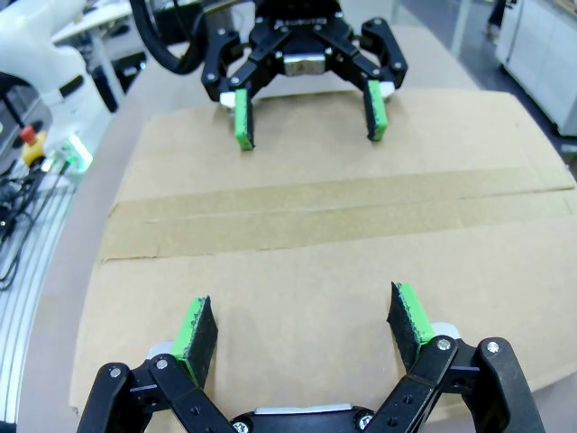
Question: What depth does the camera see the box located at (315,261) at?
Answer: About 6.6 inches.

Question: What's the spatial distance between pixel (500,161) and the box located at (315,261)?
Answer: Close to 6.0 inches.

Question: Looking at this photo, is pixel (184,96) or pixel (175,325) farther from where the picture was taken?
Answer: Pixel (184,96) is further.

Question: How much further from the lens than pixel (79,175) is pixel (533,36)?
Answer: Roughly 28.3 inches.

Question: Is pixel (500,161) less than 10 inches from the camera?
Answer: yes

Question: what's the real distance pixel (395,117) to pixel (175,325)
Answer: Best guess: 8.1 inches.

Question: Estimate the distance that separates pixel (79,175) and pixel (42,237).
Answer: roughly 6.1 inches

Question: From the camera's point of view, which is nearer: pixel (395,117) or pixel (42,237)?
Answer: Pixel (395,117) is closer to the camera.

